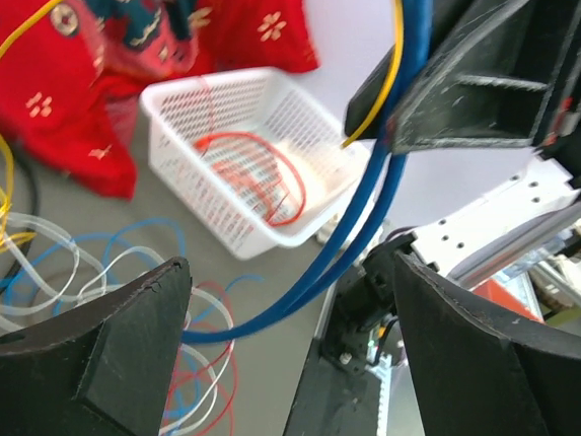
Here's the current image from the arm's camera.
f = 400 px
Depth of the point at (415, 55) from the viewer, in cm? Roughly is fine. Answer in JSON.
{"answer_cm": 13}

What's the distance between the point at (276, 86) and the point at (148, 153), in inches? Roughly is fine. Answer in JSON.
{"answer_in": 11}

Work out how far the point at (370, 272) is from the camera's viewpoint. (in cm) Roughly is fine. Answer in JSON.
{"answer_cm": 50}

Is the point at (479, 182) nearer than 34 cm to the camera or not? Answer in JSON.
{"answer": false}

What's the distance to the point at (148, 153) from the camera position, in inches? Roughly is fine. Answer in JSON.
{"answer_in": 22}

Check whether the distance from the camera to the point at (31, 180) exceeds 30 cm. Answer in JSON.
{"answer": true}

